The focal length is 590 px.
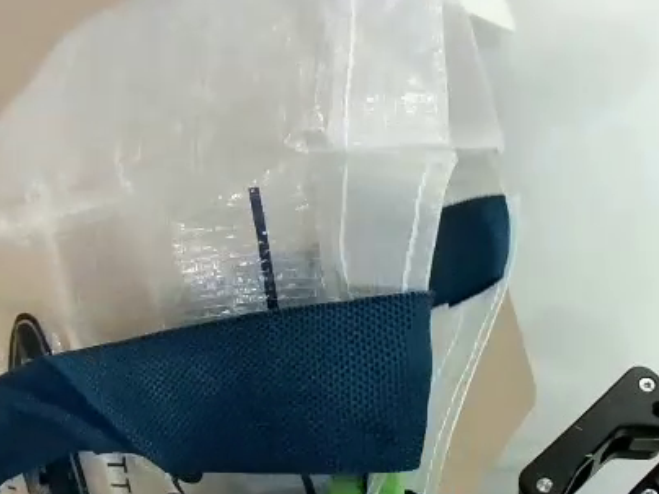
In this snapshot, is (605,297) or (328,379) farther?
(605,297)

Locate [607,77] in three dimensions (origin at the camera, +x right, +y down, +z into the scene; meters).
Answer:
(0.564, -0.366, 1.102)

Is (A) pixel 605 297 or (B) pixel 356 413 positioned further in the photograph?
(A) pixel 605 297

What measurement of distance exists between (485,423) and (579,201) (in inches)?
26.57

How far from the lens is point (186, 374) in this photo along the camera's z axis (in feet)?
0.438

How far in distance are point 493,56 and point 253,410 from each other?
1.337m

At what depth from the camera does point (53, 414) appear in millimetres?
148

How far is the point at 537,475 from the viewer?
0.164m

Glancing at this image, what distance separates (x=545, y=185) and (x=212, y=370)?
1229mm

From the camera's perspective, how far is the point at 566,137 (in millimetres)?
1192

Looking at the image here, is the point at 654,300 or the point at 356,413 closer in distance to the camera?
the point at 356,413

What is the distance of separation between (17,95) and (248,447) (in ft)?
1.053

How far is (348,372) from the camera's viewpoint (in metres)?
0.122

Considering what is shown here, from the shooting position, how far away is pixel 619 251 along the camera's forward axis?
1.123 m

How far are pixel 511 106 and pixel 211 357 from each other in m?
1.282

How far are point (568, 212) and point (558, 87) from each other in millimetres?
278

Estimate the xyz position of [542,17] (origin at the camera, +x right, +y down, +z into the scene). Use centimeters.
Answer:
(45.7, -52.3, 119.4)

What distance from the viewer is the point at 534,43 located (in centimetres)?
122.2

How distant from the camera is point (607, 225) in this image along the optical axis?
113.7 cm

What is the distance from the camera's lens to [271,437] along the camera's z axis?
12.9 centimetres

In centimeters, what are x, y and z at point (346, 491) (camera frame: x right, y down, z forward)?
(0.3, 5.4, 12.4)
